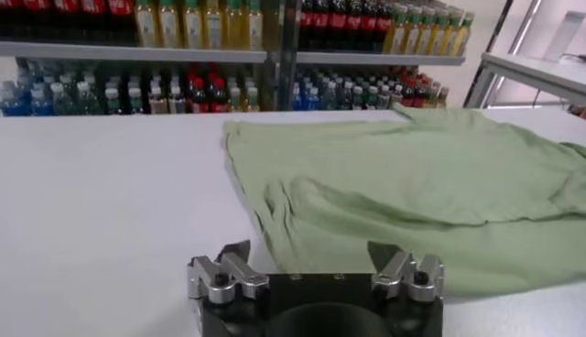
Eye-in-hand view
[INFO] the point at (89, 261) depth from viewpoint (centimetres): 23.9
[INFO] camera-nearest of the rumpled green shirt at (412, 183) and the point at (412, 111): rumpled green shirt at (412, 183)
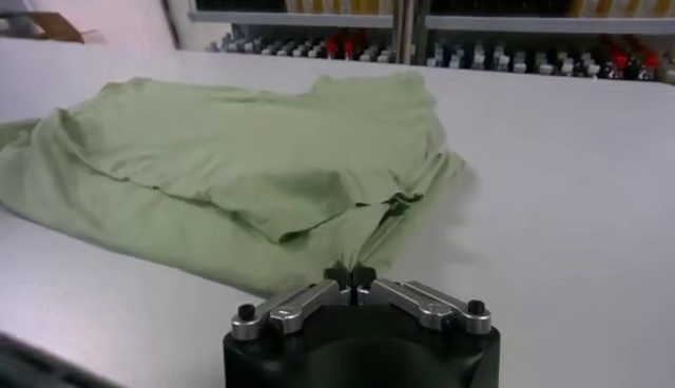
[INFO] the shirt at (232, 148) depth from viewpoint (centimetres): 43.6
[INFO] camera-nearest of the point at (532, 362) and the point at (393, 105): point at (532, 362)
